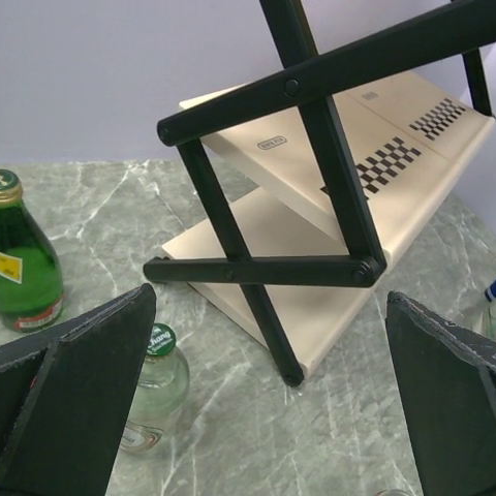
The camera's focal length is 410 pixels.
Input: Which way in the image would the green bottle at column 19, row 262 need to slide to cover the bottom tier at column 314, row 314, left or right?
Output: right
Input: If the arm must approach the green bottle at column 19, row 262 from the side without crossing over the bottom tier at column 314, row 314 in the image, should it come from the right or left?
Output: left
